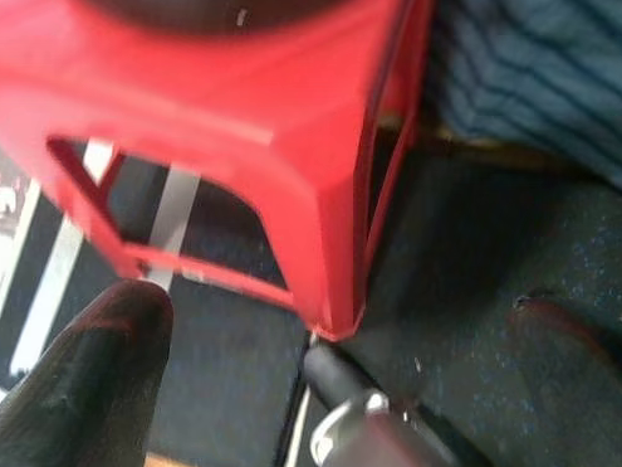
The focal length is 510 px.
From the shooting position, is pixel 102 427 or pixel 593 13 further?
pixel 593 13

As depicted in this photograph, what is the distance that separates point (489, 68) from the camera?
20.86 inches

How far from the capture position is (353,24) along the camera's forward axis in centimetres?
28.1

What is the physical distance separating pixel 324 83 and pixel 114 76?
4.59 inches

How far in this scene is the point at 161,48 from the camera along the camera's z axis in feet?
0.91

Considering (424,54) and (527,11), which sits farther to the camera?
(424,54)

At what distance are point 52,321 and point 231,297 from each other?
0.26m

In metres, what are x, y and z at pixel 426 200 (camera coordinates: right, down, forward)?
(0.155, -0.044, 0.701)

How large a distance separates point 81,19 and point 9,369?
58.6cm

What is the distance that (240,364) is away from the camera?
66.4cm

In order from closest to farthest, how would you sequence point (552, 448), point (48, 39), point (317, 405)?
point (552, 448), point (48, 39), point (317, 405)

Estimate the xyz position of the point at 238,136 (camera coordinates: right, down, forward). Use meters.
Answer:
(-0.039, -0.052, 0.277)

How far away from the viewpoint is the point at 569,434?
3.10 inches

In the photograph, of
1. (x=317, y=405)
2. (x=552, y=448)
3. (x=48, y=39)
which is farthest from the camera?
(x=317, y=405)

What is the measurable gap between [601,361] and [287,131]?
0.22 meters

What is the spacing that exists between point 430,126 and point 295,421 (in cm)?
43.9

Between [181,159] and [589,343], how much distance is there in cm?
26.2

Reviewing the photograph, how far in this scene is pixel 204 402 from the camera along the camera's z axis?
657 millimetres

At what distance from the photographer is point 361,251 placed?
1.459 feet

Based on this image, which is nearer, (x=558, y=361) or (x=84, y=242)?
(x=558, y=361)

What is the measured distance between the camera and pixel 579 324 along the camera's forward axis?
0.262 ft

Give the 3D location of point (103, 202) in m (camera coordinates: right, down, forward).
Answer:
(-0.205, -0.031, 0.502)

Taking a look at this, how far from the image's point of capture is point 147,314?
0.09 m
